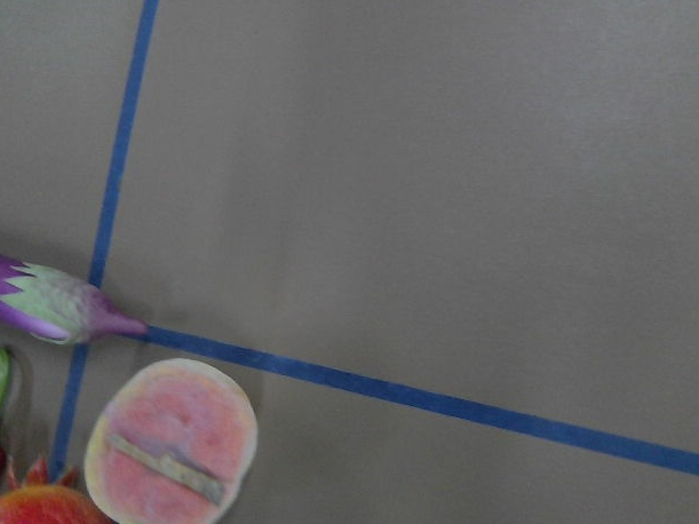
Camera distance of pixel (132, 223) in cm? Approx. 32 cm.
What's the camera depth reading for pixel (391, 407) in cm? Approx. 28 cm.
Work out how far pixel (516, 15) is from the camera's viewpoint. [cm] Approx. 29 cm.
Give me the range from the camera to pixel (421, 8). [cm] Approx. 30 cm.
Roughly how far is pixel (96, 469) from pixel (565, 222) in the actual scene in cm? Approx. 28 cm.
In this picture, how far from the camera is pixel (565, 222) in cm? Approx. 27 cm.
